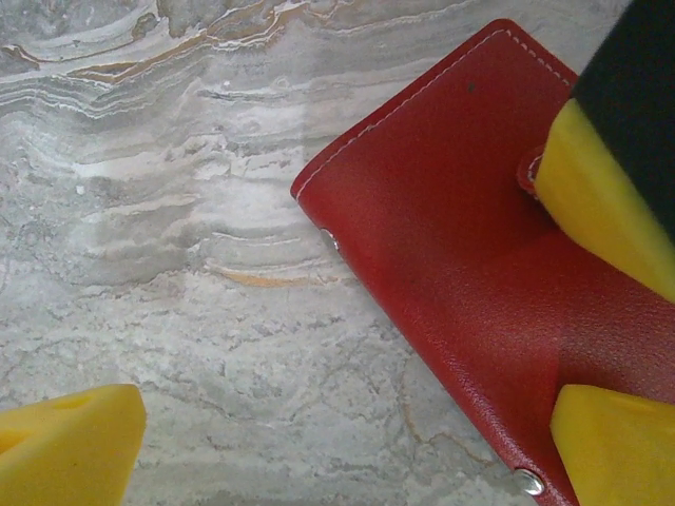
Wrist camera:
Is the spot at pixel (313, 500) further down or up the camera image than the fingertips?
In the camera image, the spot at pixel (313, 500) appears further down.
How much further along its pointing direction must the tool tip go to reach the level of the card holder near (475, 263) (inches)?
The card holder near (475, 263) is 0.7 in ahead.
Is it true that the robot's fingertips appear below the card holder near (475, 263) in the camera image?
Yes.
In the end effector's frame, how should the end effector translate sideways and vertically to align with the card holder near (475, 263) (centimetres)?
Shift 2.9 cm to the right and 2.8 cm up.
